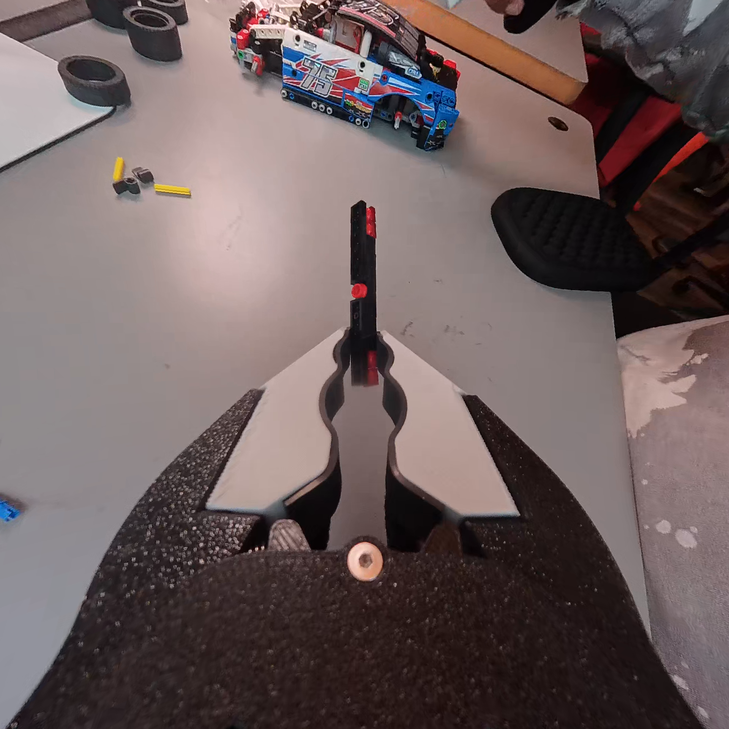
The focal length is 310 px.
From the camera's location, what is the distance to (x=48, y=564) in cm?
12.9

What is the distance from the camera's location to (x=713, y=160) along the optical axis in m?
2.499

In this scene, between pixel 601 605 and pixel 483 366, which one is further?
pixel 483 366

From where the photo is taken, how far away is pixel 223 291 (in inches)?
8.13

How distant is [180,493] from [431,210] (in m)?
0.314

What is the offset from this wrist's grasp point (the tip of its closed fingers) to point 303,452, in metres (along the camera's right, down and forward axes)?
(-0.015, 0.036, -0.077)

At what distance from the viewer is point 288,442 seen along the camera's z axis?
79mm

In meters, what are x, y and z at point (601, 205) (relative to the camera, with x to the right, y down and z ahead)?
(0.275, -0.184, 0.354)

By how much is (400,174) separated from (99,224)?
0.262m

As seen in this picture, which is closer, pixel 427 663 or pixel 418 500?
pixel 427 663

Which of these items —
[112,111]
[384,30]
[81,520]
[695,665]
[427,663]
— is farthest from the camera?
[384,30]

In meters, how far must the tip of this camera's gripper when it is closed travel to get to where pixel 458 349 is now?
0.110

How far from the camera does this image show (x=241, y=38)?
0.300 m

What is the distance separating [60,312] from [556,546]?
24.8 cm

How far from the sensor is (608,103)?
0.711 metres

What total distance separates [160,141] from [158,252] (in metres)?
0.120

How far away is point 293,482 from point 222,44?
48.3cm

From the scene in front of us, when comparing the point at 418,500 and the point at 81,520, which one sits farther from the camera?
the point at 81,520

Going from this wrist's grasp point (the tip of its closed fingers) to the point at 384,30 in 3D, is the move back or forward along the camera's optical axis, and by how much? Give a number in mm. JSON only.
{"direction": "forward", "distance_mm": 134}

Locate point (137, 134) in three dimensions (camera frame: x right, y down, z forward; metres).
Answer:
(-0.184, -0.186, 0.248)

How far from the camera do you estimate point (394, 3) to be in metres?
0.470

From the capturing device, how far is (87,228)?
0.201 m

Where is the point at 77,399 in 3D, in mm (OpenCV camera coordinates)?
(-148, 18, 158)

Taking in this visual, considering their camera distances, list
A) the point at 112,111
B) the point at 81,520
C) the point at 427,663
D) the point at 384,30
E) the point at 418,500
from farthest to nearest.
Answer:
1. the point at 384,30
2. the point at 112,111
3. the point at 81,520
4. the point at 418,500
5. the point at 427,663

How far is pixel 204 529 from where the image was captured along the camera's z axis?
0.060 metres

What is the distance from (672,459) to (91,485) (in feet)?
1.094

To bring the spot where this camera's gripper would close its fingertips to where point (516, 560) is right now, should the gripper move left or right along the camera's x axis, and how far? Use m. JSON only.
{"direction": "right", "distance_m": 0.028}
